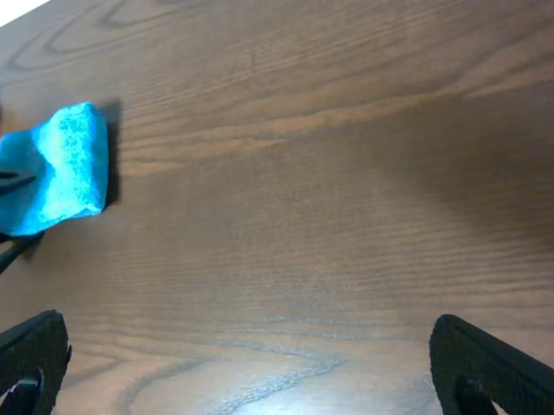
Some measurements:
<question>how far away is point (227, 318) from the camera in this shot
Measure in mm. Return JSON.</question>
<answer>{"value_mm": 303}</answer>
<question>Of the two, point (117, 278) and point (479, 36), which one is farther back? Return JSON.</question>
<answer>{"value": "point (117, 278)"}</answer>
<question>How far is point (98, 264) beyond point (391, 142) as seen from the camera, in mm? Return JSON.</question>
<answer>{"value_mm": 71}</answer>
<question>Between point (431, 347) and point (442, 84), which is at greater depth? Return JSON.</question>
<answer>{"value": "point (442, 84)"}</answer>
